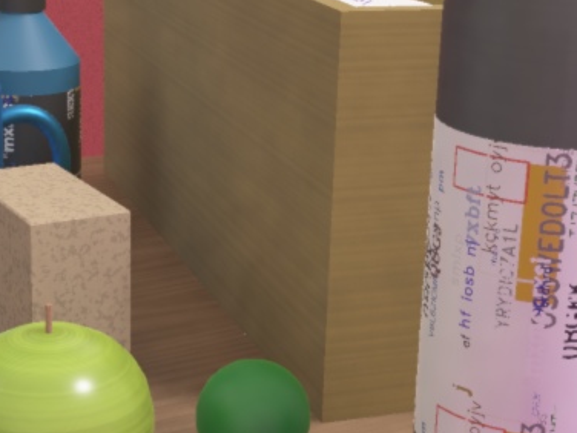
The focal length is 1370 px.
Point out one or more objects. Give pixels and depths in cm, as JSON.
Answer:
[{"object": "ball", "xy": [252, 416], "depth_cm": 49.5}, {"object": "box", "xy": [45, 252], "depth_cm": 54.4}]

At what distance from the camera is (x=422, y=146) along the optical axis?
21.31 inches

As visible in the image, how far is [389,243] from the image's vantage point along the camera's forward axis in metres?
0.549

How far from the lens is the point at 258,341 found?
63.3 cm

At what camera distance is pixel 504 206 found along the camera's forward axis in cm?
41.4

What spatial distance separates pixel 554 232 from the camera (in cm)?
41.1

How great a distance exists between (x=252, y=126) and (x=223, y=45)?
0.178 ft

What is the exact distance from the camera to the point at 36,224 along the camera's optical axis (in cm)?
53.9

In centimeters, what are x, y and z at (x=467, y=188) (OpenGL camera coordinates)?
(5.5, 0.9, -42.1)

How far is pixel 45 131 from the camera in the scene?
72.0 centimetres

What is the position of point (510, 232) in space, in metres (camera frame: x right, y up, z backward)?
(0.067, -0.005, -0.415)

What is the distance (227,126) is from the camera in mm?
654
